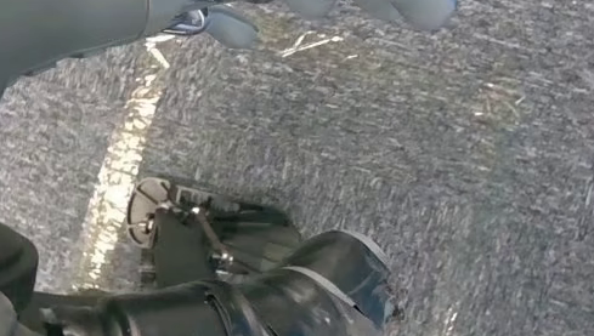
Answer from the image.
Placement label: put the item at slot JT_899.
### The point at (458, 148) is how far from the camera? Round it.
9 inches

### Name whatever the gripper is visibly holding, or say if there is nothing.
Nothing visible

### is the camera less than 6 inches away from the point at (559, 234)
Yes or no?
no

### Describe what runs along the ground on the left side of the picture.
It is a pale yellowish strip or streak on the speckled grey ground.

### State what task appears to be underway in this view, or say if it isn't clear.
No clear task can be made out from this view.

### What's the z-distance of the point at (261, 87) from the camera? Round it.
9 inches

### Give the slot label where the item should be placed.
JT_899

### Find the distance between the grey carpet floor near (548, 158) and the camera. Round it.
9 inches

